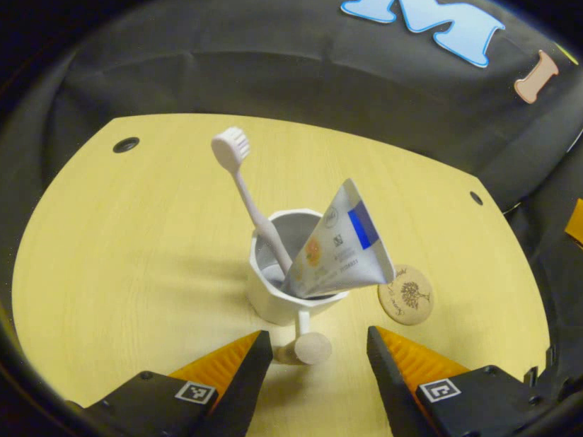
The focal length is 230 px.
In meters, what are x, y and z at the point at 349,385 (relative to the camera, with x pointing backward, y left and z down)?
(-0.182, -0.061, 0.213)

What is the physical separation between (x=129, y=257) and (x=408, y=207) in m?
0.481

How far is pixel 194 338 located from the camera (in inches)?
7.75

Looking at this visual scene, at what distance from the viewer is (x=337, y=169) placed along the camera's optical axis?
43.4 centimetres

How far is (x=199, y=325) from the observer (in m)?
0.208

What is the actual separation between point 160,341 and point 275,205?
263 millimetres

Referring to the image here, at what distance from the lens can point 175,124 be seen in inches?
17.65

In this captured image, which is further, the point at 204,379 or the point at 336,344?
the point at 336,344

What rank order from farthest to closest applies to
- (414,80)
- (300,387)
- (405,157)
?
(405,157) > (414,80) > (300,387)

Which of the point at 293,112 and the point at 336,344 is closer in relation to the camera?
the point at 336,344

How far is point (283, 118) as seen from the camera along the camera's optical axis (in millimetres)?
523

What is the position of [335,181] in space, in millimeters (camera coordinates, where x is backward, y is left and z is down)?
(-408, -81, -79)

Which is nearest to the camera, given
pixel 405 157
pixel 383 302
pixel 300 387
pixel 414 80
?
pixel 300 387

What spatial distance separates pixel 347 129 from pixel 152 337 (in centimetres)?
62.2

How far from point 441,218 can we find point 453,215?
54 millimetres

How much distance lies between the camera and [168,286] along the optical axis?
229 millimetres

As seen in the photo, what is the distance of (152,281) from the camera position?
22.8 cm

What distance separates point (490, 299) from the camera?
288 mm

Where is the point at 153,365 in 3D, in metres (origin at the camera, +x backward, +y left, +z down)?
(-0.160, 0.159, 0.175)

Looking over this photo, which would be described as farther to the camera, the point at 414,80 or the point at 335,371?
the point at 414,80

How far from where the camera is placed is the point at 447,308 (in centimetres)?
26.8

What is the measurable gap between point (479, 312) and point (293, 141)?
1.778 ft

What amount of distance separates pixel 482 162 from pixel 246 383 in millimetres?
912
